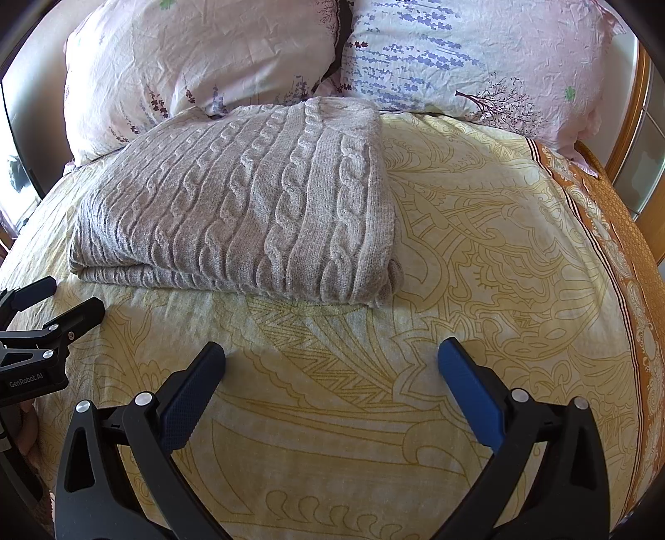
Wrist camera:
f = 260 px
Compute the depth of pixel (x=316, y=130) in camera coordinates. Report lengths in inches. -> Maybe 6 inches.
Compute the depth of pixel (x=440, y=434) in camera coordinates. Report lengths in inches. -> It's about 3 inches away.
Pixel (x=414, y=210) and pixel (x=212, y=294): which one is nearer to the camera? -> Pixel (x=212, y=294).
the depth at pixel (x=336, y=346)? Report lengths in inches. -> 4 inches, roughly.
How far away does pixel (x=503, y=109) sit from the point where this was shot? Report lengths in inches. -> Somewhere near 9 inches.
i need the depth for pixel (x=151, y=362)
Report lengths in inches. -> Roughly 4 inches from the viewpoint.
